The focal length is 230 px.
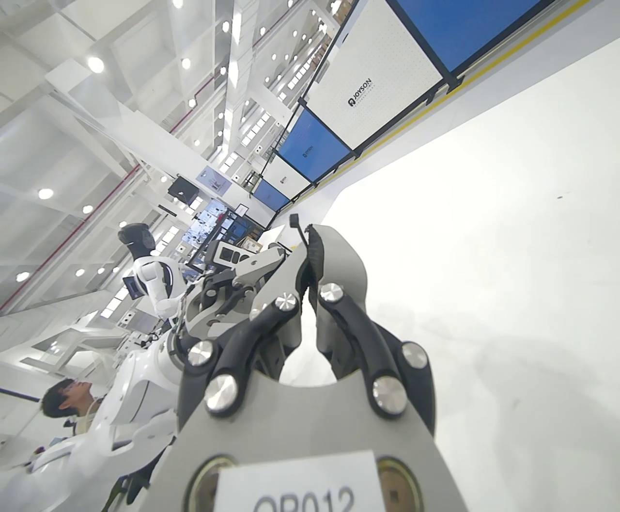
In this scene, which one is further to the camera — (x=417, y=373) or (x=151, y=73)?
(x=151, y=73)

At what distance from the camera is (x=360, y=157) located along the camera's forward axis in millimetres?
2930

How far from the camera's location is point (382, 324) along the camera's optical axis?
0.277 m

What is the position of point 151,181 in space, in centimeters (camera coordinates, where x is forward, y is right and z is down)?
(502.8, -377.8, -145.2)

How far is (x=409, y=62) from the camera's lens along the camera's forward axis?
1927 mm

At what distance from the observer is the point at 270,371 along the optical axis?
0.083m

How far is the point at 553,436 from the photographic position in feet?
0.412

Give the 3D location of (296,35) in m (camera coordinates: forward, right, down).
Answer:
(5.564, -0.444, -5.318)

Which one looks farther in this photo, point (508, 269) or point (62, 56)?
point (62, 56)

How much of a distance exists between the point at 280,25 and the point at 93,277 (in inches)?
304.07

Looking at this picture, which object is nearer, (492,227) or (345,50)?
(492,227)

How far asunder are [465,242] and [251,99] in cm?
702.7

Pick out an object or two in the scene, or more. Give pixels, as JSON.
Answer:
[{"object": "tie", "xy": [294, 223]}]

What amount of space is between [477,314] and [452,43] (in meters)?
2.407

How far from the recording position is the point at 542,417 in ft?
0.437

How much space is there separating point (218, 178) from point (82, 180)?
8.774ft

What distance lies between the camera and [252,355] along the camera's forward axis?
0.073 metres

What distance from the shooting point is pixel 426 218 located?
12.84 inches
